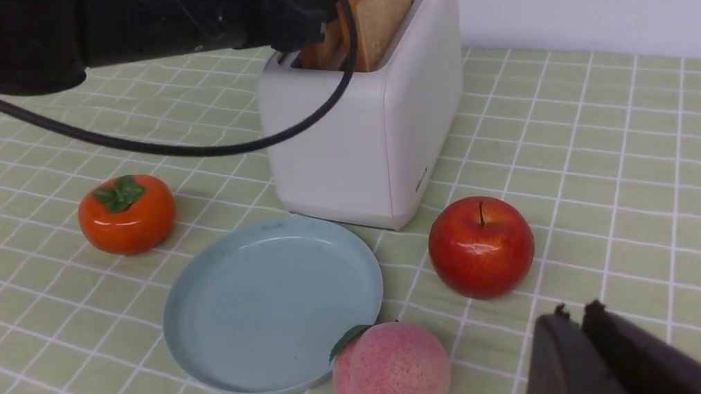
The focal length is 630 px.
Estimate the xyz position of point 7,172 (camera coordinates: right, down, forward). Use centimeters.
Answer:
(-42.2, -3.1, 76.5)

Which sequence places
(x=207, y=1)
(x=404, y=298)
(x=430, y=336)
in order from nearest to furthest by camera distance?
(x=207, y=1) → (x=430, y=336) → (x=404, y=298)

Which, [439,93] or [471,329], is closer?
[471,329]

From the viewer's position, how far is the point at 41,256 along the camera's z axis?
0.633 m

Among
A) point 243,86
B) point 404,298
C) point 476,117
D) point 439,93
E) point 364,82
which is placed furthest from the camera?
point 243,86

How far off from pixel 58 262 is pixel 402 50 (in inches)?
15.67

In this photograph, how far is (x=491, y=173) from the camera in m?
0.630

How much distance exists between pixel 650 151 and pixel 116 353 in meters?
0.526

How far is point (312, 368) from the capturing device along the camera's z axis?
1.585 ft

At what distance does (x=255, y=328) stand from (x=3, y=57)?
0.286m

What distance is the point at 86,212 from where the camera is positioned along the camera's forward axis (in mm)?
583

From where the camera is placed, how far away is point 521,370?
462 mm

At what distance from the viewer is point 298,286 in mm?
547

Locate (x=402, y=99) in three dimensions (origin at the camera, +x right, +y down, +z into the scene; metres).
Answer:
(0.040, -0.075, 0.488)

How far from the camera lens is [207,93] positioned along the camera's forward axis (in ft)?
2.716

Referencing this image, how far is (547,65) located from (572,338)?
71.1 cm

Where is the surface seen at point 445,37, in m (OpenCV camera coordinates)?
(0.087, -0.147, 0.586)

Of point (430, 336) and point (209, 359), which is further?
point (209, 359)

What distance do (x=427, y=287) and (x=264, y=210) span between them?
192 millimetres

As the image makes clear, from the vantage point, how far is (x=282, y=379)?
0.480 metres

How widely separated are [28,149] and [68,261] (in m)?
0.254

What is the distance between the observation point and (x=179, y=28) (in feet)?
1.279

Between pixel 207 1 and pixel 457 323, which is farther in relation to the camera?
pixel 457 323
